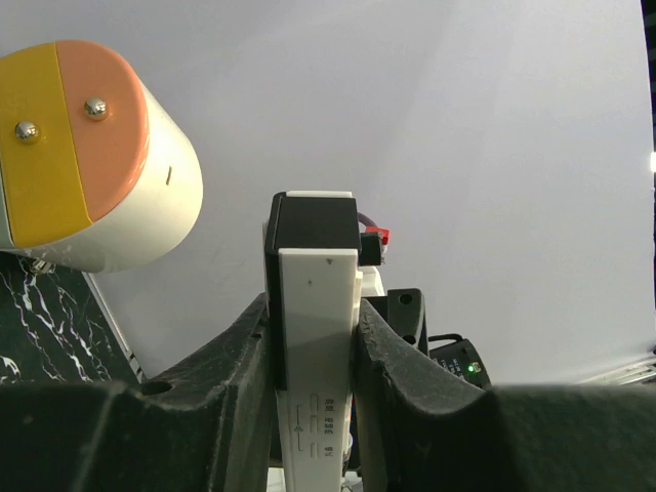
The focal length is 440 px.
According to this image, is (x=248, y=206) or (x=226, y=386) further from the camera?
(x=248, y=206)

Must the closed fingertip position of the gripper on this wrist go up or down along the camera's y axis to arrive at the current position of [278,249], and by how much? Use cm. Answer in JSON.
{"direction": "up", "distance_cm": 1.8}

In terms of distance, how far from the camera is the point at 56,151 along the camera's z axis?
443mm

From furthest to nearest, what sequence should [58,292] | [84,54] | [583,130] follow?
[583,130] > [58,292] > [84,54]

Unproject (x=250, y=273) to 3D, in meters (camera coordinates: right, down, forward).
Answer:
(-0.137, 0.048, 0.781)

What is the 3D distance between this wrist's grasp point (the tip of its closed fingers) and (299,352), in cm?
3.3

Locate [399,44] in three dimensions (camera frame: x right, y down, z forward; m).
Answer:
(0.110, -0.311, 0.686)

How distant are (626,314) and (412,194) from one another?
0.477 m

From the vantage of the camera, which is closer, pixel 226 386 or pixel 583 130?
pixel 226 386

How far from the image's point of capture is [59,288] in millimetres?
626

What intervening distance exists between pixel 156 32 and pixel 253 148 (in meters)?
0.228

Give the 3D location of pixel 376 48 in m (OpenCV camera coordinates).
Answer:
(0.075, -0.306, 0.688)

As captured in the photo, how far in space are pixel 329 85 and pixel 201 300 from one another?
43.0 centimetres

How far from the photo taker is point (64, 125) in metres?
0.449

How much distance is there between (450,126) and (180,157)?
42.7 cm

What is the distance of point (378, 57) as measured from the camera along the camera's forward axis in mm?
692

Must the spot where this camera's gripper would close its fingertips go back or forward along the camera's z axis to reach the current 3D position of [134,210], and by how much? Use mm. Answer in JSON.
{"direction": "forward", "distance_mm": 313}

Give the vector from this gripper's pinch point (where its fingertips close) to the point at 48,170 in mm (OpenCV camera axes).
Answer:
(-277, -95, 290)

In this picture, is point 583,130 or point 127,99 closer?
point 127,99

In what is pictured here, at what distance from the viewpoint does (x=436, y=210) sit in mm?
759

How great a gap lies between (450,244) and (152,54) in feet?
1.897

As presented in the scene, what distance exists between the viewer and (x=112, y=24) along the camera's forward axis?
0.675 metres

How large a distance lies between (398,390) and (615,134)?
0.831 m

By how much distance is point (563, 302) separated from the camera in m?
0.818

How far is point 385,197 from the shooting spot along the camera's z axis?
0.750 m

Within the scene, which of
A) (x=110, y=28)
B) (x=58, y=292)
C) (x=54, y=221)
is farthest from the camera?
(x=110, y=28)

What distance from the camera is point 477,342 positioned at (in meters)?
0.833
